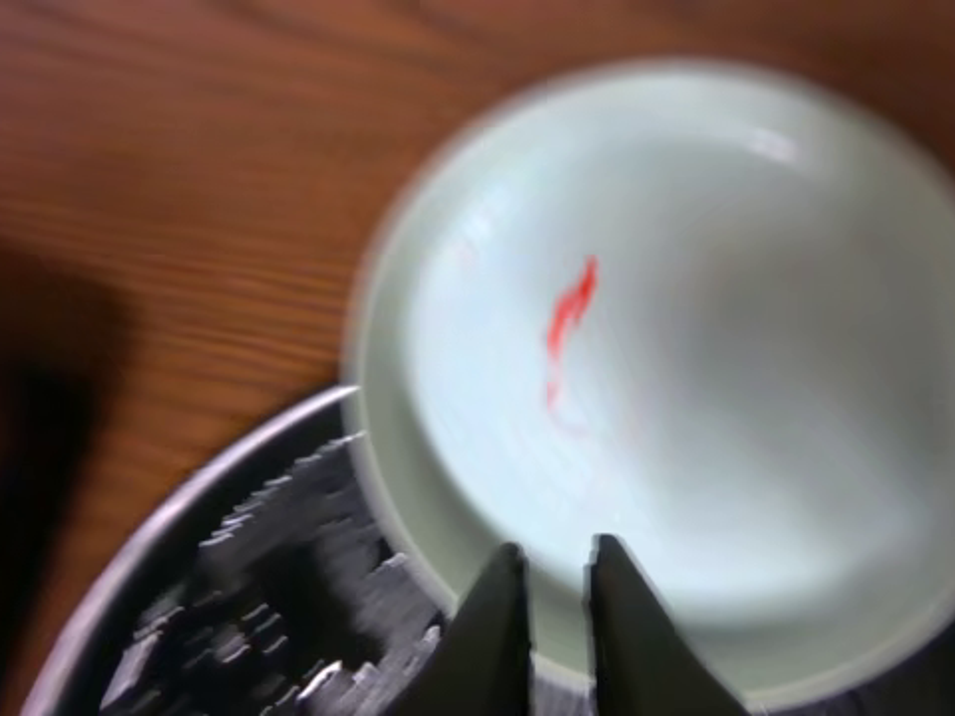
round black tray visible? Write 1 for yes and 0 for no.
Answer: 1
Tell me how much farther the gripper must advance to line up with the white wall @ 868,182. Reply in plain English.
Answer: I can't see the white wall here.
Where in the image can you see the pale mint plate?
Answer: 709,378
